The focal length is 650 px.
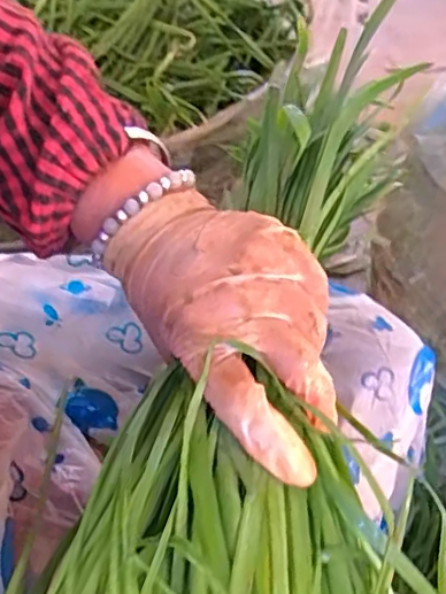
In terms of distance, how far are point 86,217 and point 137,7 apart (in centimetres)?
50.6

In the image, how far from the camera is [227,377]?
286mm

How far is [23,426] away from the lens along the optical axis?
37.7cm

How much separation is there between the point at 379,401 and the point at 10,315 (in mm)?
259

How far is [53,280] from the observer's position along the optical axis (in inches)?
17.84

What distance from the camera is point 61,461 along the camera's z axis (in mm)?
381

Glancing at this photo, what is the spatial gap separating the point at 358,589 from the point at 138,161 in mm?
244

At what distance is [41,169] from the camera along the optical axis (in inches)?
13.15

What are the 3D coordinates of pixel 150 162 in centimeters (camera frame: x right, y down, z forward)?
(-3.8, -6.8, 36.3)

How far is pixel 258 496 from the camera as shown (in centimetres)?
27.1

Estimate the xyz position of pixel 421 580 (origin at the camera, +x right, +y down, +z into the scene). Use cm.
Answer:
(9.3, 13.3, 28.3)

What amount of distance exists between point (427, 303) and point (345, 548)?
0.366 m

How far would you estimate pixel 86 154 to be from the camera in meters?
0.342

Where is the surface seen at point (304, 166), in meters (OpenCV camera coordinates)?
(0.045, -0.069, 0.375)

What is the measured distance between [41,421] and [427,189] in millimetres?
370

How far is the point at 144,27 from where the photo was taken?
0.784 meters

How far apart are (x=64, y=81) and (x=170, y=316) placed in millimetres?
133

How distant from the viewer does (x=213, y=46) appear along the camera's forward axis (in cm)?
81.4
